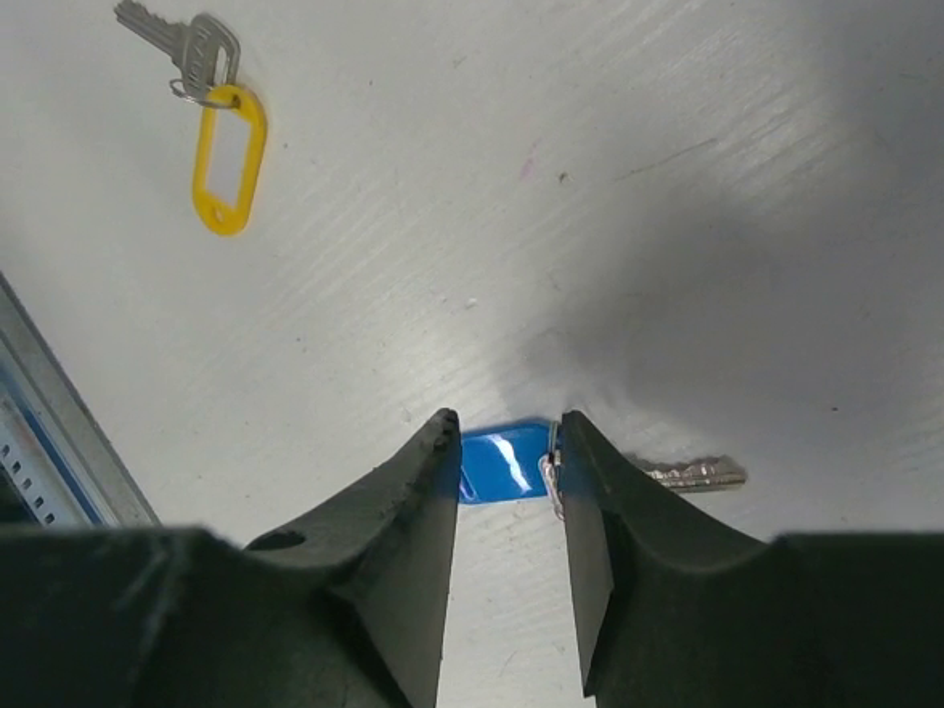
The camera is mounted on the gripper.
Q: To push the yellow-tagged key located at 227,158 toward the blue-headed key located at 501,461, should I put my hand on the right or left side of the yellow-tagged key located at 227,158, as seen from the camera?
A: Left
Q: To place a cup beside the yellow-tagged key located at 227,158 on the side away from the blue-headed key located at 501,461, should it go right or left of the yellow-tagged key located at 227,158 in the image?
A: Left
